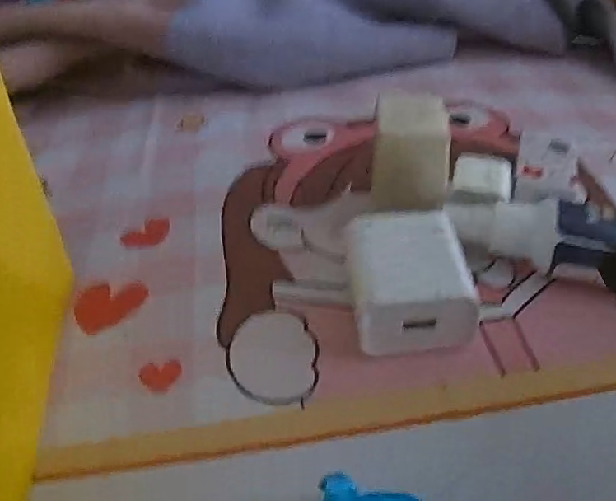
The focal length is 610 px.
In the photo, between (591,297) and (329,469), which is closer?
(329,469)

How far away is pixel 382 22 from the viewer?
16.11 inches

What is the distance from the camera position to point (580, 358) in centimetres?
21.3

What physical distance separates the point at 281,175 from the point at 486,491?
197mm

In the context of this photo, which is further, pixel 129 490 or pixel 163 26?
pixel 163 26

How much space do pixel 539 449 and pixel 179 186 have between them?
0.221m

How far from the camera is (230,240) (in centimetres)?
28.1

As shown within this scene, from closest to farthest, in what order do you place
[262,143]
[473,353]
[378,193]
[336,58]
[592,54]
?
[473,353]
[378,193]
[262,143]
[336,58]
[592,54]

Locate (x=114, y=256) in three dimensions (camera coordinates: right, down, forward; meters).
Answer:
(-0.090, 0.000, 0.280)

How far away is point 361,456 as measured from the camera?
188 millimetres

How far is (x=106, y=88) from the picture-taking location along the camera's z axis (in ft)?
1.386

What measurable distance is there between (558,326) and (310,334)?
98mm

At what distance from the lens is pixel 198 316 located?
0.245 meters

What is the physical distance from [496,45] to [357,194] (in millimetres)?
239

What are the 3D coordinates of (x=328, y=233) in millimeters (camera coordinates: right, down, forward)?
(9, -8, 279)

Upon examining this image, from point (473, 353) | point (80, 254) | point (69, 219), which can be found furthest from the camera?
point (69, 219)

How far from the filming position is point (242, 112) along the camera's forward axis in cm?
38.1

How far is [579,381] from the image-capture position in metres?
0.205

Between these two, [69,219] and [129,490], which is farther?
[69,219]

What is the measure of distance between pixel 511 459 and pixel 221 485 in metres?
0.095

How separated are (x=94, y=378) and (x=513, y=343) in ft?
0.527

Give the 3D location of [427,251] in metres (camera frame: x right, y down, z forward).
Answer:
(0.044, 0.000, 0.224)

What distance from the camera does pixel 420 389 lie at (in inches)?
8.18
